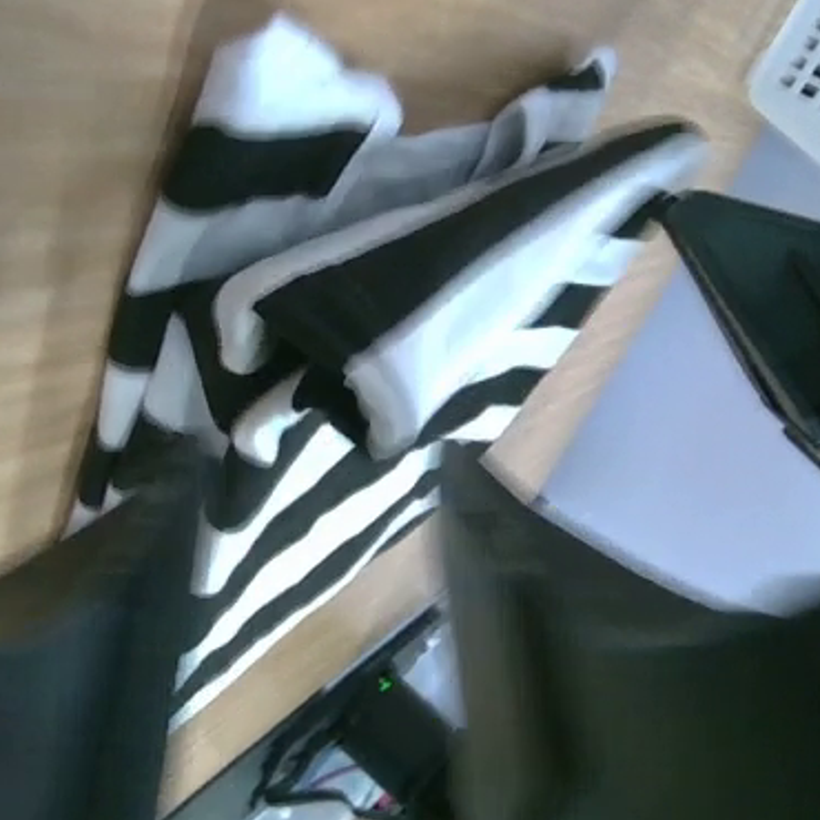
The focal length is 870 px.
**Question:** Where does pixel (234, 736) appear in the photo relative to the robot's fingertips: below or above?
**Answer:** Below

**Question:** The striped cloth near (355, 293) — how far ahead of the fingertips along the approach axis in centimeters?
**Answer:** 2.9 centimetres

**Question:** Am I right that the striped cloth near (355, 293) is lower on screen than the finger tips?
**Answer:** No

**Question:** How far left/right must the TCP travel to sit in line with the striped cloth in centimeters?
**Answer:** Right 0.5 centimetres

